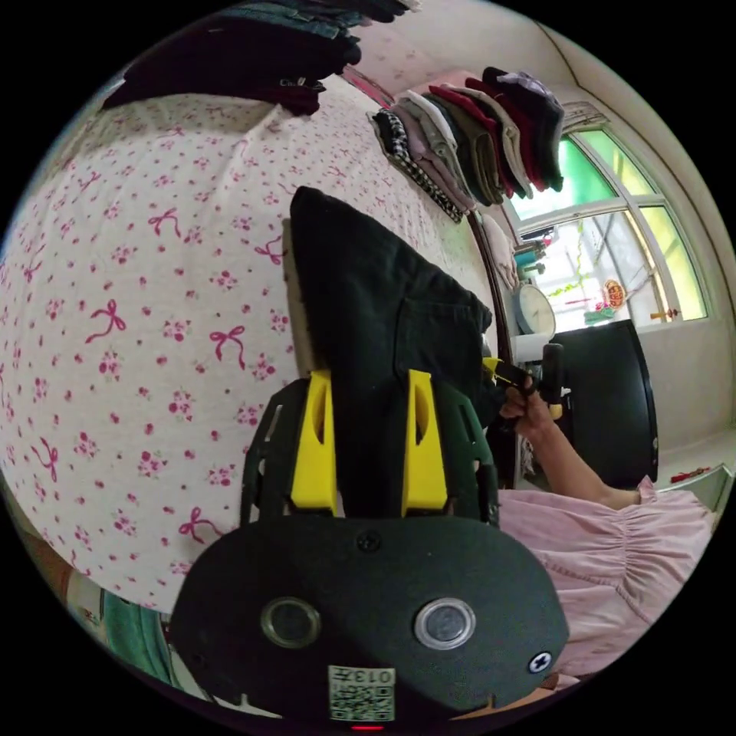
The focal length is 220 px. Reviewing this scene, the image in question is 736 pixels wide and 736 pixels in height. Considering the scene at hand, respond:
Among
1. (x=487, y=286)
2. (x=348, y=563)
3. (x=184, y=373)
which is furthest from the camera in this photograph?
(x=487, y=286)

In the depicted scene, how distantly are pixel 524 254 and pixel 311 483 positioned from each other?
192.7 centimetres

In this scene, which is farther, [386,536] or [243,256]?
[243,256]

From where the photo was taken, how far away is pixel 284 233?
8.05 inches

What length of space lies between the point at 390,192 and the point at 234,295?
1.471 feet

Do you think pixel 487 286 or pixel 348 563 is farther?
pixel 487 286

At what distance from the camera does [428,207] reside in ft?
1.76

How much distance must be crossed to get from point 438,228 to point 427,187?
6.52 inches

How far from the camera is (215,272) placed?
15.2 cm

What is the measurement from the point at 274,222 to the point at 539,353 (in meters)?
1.20

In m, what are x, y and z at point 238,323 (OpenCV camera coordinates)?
(-0.118, -0.045, 0.167)

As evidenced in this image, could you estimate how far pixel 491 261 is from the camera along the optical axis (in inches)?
37.02

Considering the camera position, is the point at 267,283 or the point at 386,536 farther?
the point at 267,283

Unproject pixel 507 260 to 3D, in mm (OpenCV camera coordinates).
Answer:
(753, -633, 962)

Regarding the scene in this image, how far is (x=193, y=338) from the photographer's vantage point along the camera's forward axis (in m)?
0.14

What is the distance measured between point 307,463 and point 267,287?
18.3 centimetres

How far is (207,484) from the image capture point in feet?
0.42

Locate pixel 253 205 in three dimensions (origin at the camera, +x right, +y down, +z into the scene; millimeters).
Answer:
(-133, -190, 178)

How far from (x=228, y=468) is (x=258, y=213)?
260 mm

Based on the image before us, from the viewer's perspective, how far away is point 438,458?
0.07 meters

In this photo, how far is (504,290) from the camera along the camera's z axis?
1.01 m

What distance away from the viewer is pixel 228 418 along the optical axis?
6.01 inches

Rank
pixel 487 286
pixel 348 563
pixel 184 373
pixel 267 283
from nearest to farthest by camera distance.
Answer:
pixel 348 563
pixel 184 373
pixel 267 283
pixel 487 286
